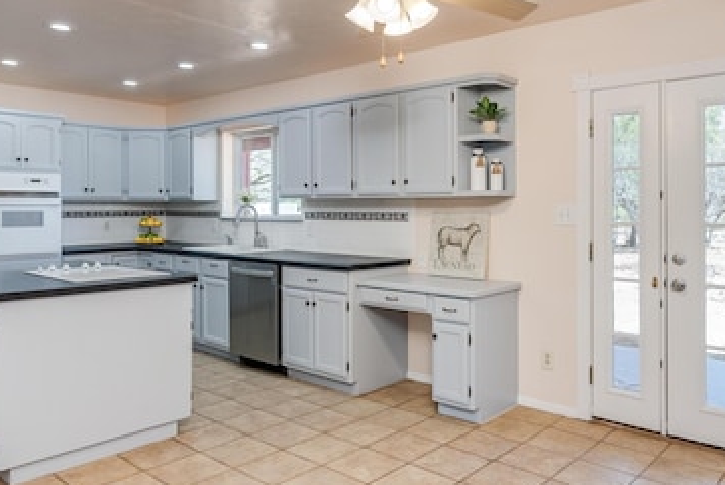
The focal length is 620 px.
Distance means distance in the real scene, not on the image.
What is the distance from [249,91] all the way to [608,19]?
3537 mm

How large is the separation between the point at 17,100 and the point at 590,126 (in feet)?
16.8

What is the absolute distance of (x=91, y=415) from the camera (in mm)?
3232

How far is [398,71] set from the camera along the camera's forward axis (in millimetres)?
4586

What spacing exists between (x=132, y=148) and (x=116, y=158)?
0.63ft

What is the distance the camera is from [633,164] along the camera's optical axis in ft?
11.3

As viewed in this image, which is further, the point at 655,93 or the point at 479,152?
the point at 479,152

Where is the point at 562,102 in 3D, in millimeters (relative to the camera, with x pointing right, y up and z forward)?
(1233, 866, 3704)

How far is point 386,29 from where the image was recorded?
220 centimetres

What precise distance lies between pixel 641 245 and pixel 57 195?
4.79 meters

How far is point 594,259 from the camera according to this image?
360 centimetres

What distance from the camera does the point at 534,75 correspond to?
12.5 feet

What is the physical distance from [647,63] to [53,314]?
334 cm

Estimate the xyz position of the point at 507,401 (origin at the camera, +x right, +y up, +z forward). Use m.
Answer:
(0.92, -0.99, 3.93)

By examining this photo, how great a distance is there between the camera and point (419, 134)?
13.7ft

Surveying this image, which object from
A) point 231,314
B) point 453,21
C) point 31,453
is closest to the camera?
point 31,453

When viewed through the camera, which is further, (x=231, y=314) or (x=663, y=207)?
(x=231, y=314)

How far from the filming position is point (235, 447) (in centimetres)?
342

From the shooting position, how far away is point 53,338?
10.1 ft

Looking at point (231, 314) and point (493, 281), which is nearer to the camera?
point (493, 281)

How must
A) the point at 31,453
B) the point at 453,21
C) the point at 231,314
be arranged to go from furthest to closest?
the point at 231,314, the point at 453,21, the point at 31,453

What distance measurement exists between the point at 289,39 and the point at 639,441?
3.27 meters

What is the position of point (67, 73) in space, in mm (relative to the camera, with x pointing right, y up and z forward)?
(-2484, 1440, 5300)
